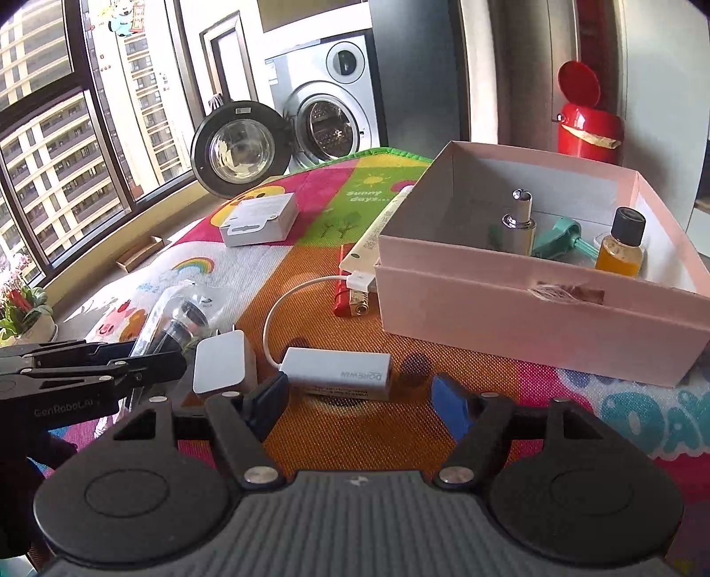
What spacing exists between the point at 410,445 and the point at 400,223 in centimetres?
12.3

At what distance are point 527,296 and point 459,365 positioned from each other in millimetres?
58

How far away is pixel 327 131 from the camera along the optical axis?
59.39 inches

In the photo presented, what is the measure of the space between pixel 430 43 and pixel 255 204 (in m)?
0.991

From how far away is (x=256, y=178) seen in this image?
1.501m

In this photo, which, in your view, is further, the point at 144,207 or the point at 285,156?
the point at 144,207

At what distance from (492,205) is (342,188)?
0.187 m

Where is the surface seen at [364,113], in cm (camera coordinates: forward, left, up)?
(118.0, -2.0, 74.5)

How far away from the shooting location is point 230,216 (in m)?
0.325

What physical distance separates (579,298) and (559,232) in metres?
0.116

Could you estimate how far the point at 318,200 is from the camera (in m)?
0.382

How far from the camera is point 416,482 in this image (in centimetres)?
5.4

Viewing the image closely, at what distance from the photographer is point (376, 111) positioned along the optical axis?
3.769 feet

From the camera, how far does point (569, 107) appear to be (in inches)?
31.35

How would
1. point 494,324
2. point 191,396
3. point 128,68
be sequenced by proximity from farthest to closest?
point 128,68
point 191,396
point 494,324

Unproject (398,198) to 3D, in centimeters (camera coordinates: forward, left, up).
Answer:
(29.7, -3.6, 9.4)

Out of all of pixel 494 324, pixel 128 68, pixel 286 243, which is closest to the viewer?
pixel 494 324

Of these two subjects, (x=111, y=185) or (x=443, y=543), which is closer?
(x=443, y=543)

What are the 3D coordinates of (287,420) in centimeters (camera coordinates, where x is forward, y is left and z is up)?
(16.8, 3.9, -6.5)

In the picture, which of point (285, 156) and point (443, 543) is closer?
point (443, 543)

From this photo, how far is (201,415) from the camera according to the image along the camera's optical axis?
0.275ft

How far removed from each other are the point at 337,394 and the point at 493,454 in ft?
0.379

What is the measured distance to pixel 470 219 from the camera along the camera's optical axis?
11.64 inches
